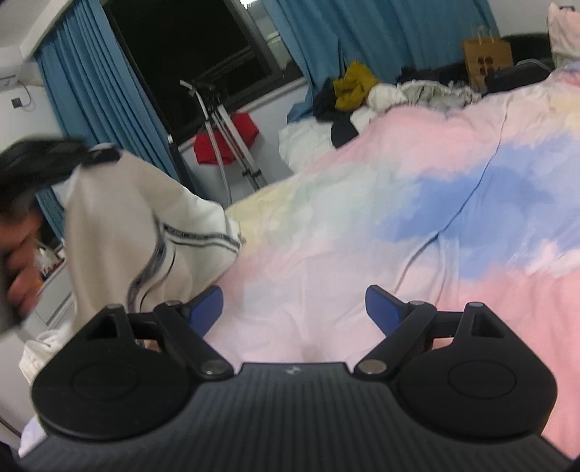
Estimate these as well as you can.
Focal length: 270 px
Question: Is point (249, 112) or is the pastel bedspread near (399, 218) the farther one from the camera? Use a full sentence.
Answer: Between point (249, 112) and the pastel bedspread near (399, 218), the one lying at greater depth is point (249, 112).

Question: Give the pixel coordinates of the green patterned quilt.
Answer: I don't see a green patterned quilt.

